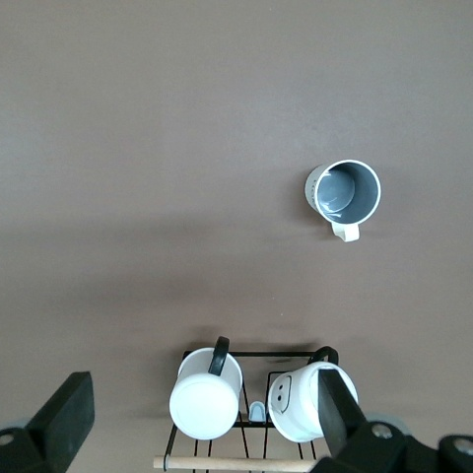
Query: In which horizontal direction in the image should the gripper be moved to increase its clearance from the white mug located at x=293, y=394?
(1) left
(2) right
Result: (1)
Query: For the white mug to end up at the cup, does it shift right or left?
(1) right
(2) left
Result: (2)
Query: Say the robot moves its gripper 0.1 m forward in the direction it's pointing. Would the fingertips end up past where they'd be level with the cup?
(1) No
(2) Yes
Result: (1)
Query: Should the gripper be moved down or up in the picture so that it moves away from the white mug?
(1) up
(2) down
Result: (1)
